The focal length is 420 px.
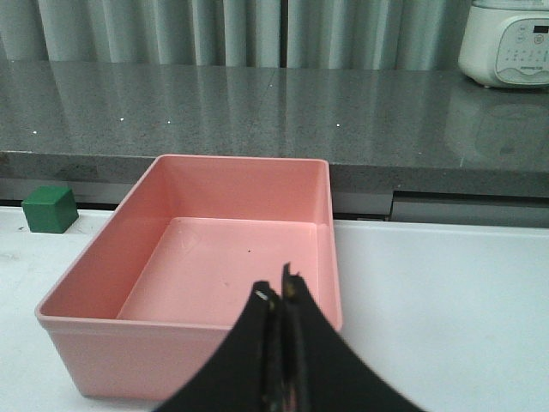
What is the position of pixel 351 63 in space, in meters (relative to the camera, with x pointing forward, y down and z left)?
(1.155, -0.360, -0.217)

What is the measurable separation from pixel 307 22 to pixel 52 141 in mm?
722

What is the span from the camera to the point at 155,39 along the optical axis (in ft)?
3.798

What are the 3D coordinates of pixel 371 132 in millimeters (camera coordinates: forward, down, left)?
(706, -106, -166)

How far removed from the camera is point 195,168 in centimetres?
59.7

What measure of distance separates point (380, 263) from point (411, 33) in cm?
79.9

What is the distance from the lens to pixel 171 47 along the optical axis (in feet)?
3.816

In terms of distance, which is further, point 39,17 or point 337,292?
point 39,17

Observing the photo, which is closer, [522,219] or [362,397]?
[362,397]

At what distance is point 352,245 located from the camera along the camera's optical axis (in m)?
0.582

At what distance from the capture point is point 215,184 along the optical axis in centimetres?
60.6

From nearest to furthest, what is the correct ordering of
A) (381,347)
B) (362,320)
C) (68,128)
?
(381,347)
(362,320)
(68,128)

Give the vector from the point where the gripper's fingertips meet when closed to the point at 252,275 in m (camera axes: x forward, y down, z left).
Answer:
(0.406, 0.066, 0.027)

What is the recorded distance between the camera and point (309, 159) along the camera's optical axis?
583 mm

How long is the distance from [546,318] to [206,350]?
1.234 ft

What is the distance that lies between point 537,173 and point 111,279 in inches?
21.93

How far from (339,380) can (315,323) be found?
20 millimetres

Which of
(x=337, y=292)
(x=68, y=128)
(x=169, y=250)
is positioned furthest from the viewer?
(x=68, y=128)

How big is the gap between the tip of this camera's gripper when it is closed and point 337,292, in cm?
24.2

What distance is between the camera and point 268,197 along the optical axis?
610 mm

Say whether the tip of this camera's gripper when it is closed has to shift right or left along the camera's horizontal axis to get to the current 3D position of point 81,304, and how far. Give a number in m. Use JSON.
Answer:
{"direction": "left", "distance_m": 0.179}

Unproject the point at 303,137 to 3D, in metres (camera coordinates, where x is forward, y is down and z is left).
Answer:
(0.685, -0.095, -0.051)

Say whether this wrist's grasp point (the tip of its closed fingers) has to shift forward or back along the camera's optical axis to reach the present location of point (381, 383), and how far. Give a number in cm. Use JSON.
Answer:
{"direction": "back", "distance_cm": 4.8}

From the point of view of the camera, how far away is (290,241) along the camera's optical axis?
58.5cm

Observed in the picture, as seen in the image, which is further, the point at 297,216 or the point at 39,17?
the point at 39,17

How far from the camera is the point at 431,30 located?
1083mm

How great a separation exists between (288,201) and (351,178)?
0.096 metres
